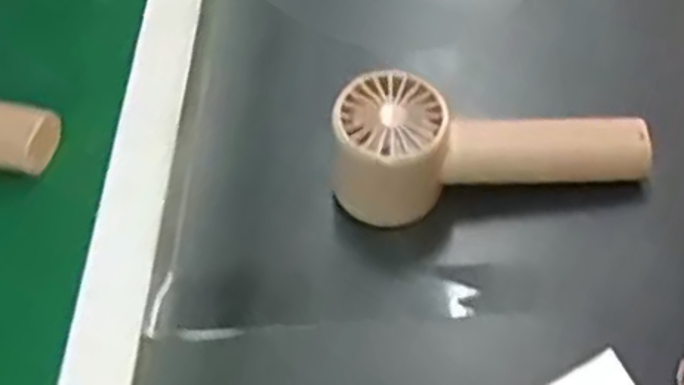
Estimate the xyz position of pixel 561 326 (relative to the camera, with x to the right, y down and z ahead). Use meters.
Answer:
(0.106, 0.065, 0.418)

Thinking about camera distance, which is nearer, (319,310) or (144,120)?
(319,310)

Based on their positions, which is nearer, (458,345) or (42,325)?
(458,345)

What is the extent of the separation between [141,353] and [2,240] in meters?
0.158

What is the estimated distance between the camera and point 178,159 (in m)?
0.482

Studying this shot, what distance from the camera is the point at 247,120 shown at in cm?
50.6

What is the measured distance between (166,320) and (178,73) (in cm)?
15.0

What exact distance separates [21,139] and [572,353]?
0.994 ft

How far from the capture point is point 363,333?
1.394 feet

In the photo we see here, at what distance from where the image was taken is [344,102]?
0.418m

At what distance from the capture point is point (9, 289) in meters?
0.533

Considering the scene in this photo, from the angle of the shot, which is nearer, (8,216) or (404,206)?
(404,206)

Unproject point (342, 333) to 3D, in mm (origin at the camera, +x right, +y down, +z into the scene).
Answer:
(1, 67, 426)

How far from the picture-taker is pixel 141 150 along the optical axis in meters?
0.492

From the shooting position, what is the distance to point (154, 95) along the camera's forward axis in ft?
1.672

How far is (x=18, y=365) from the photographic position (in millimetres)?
526

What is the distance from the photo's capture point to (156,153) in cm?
48.7

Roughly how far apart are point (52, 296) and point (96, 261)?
0.091 meters

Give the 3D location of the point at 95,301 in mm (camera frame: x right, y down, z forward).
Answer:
(-115, 51, 448)

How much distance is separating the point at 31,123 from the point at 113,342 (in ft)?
0.456

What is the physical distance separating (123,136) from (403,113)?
17.2cm
